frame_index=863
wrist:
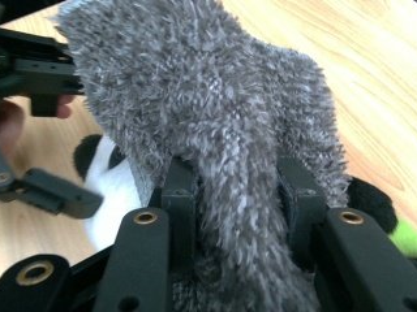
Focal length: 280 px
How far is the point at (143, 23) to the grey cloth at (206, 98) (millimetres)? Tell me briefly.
Around 36 millimeters, point to point.
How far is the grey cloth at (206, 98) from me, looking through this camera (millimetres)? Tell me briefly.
88 millimeters or so.
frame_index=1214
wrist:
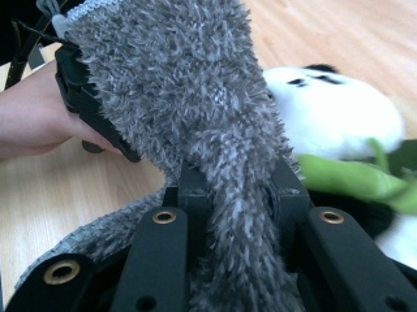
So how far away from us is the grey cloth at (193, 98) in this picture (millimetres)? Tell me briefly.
It's about 89 millimeters away.
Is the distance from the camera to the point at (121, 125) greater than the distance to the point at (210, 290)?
Yep.
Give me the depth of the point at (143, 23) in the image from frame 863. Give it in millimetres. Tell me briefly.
That's 97 millimeters.
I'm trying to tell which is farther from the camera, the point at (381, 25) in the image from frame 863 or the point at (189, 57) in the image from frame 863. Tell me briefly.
I think the point at (381, 25) in the image from frame 863.
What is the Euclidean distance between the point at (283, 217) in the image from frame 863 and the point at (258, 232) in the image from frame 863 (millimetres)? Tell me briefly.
I'd say 10 millimeters.
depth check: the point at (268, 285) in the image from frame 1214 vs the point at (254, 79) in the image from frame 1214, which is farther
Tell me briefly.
That would be the point at (254, 79) in the image from frame 1214.
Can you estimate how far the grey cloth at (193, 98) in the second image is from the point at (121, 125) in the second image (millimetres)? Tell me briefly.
I get 30 millimeters.
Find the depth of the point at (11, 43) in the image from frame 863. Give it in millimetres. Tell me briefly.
Its depth is about 175 millimeters.
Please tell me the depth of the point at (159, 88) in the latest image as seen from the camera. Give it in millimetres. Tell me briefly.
93 millimeters.
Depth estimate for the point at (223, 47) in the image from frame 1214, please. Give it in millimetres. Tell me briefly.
About 89 millimeters from the camera.
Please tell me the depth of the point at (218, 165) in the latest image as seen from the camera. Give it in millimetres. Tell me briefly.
Close to 82 millimeters.
